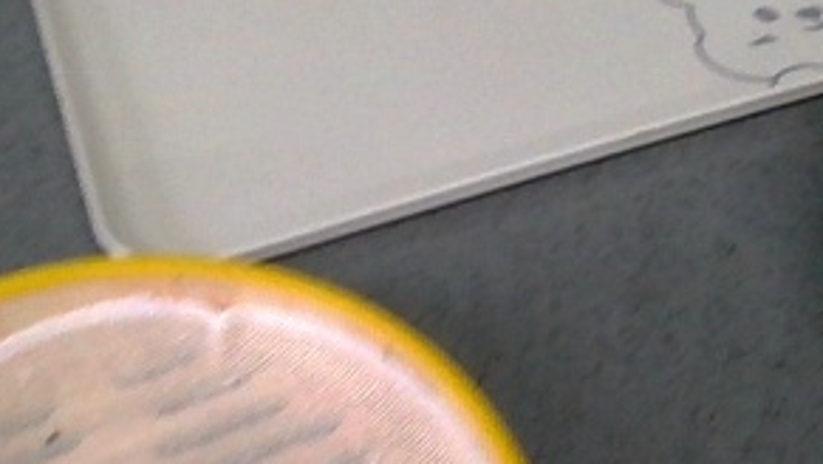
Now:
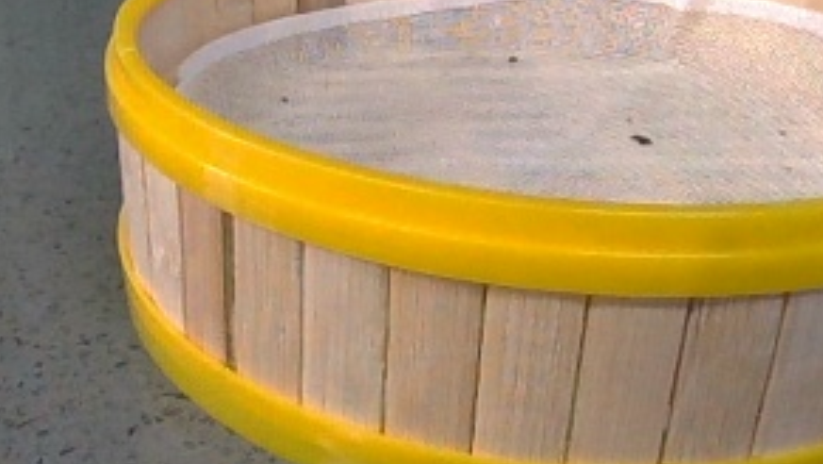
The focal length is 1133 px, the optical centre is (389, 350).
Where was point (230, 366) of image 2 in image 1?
out of view
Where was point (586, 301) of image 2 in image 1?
out of view
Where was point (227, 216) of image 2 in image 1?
out of view
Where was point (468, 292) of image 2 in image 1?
out of view
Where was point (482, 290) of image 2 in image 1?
out of view
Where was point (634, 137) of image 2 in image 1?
out of view
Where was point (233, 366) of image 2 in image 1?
out of view
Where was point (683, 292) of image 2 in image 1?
out of view
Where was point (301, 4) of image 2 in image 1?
out of view
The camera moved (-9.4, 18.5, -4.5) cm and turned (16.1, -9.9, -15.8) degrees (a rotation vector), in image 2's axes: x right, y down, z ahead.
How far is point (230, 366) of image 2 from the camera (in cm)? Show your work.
Same point in image 1: out of view, so can't triangulate
Depth by eye ≈ 22.8 cm
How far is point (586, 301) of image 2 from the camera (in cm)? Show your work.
Same point in image 1: out of view, so can't triangulate
Depth by eye ≈ 18.8 cm
